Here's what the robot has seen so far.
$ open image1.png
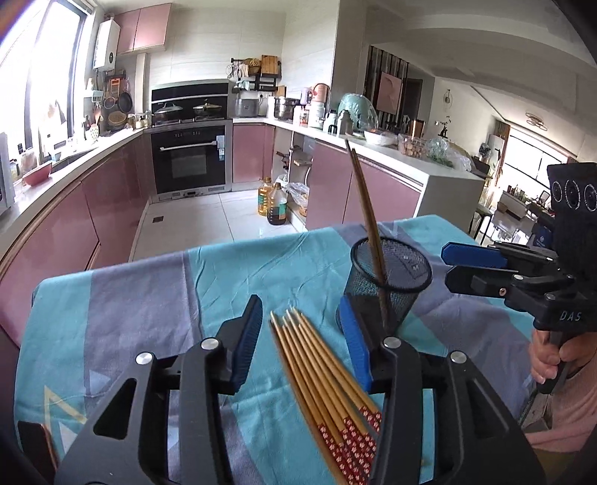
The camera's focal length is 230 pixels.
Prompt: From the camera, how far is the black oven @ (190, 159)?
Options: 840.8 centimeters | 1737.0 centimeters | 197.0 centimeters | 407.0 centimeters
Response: 197.0 centimeters

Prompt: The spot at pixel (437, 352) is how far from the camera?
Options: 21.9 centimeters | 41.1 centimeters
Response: 21.9 centimeters

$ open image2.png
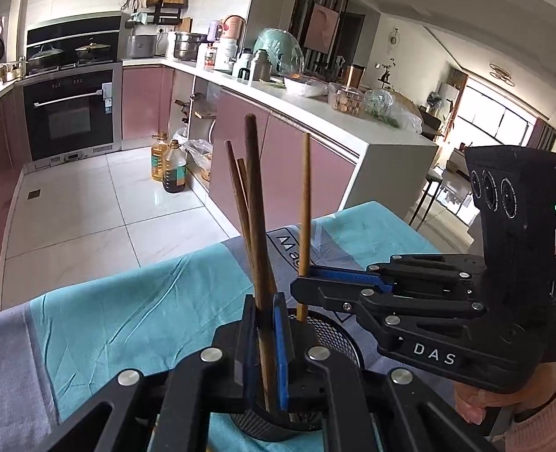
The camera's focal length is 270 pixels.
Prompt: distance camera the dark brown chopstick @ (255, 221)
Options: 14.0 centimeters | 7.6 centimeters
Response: 14.0 centimeters

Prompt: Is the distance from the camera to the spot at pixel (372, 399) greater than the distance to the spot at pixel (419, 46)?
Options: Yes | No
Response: No

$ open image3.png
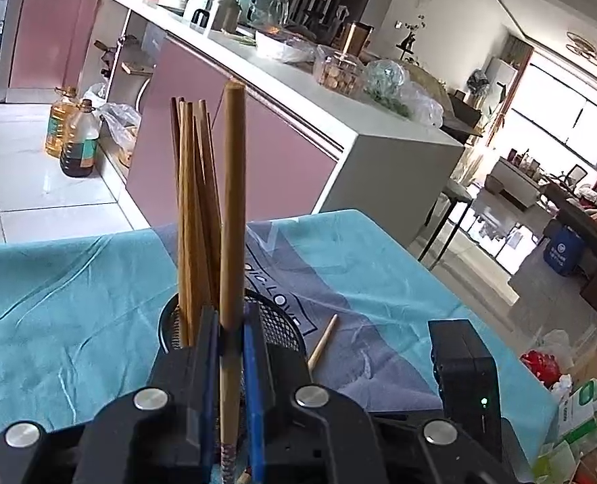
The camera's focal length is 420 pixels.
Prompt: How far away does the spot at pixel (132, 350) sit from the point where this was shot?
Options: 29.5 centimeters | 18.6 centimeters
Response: 29.5 centimeters

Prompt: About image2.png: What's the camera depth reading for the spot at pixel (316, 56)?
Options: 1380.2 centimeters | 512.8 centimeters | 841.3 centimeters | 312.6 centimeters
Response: 312.6 centimeters

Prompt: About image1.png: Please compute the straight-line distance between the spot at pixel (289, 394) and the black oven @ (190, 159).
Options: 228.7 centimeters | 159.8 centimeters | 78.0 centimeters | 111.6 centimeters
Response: 228.7 centimeters

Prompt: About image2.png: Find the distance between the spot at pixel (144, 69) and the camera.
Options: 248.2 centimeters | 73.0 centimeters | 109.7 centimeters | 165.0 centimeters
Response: 165.0 centimeters

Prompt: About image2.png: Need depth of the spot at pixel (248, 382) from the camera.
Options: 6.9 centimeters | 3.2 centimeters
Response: 6.9 centimeters

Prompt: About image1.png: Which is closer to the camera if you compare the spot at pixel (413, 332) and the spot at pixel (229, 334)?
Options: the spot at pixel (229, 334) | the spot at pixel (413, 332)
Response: the spot at pixel (229, 334)

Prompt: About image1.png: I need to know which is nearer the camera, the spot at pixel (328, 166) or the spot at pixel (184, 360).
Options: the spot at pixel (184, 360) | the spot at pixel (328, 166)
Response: the spot at pixel (184, 360)

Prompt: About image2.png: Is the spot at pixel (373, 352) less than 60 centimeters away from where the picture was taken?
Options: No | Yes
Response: Yes

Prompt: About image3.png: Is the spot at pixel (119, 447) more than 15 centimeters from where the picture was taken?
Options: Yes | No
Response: No

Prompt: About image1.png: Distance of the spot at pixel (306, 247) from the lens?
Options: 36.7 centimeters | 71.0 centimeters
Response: 36.7 centimeters

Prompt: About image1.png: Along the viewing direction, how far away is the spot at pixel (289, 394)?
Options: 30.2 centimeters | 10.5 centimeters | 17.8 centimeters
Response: 17.8 centimeters

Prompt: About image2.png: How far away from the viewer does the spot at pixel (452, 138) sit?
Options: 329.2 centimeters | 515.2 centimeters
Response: 515.2 centimeters

